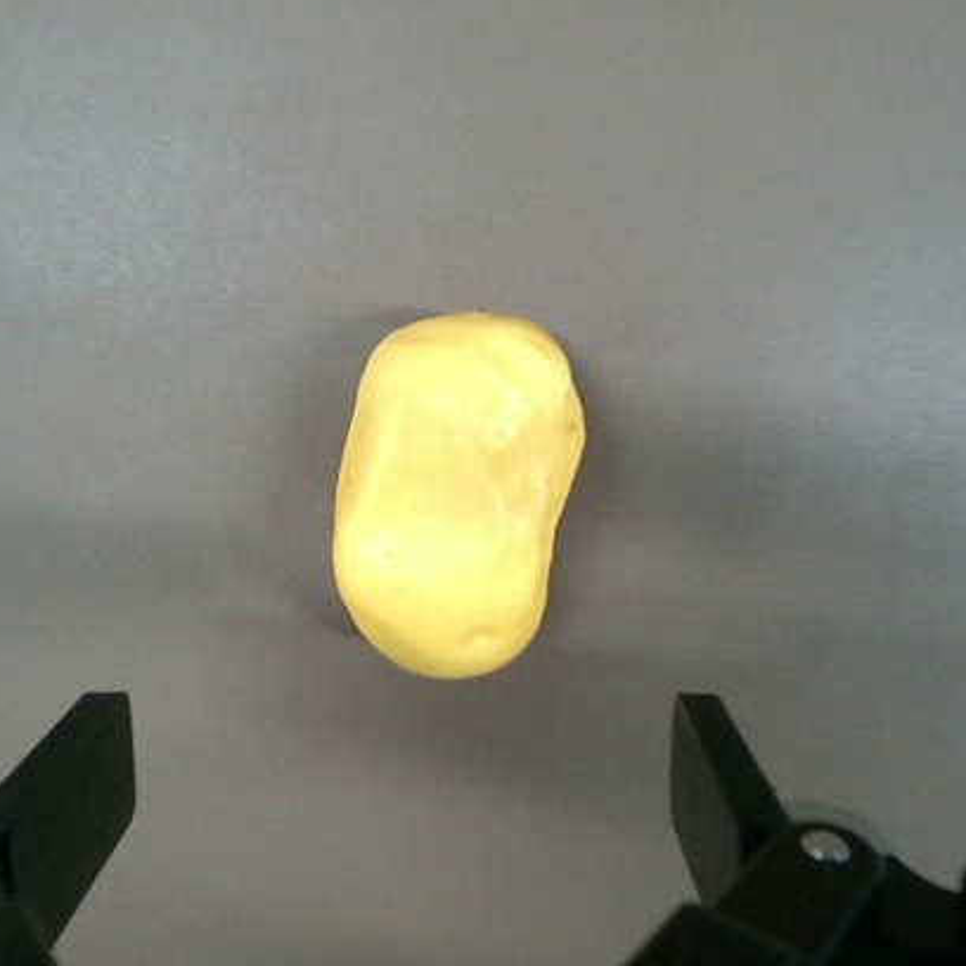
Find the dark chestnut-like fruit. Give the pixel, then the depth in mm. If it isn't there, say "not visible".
not visible
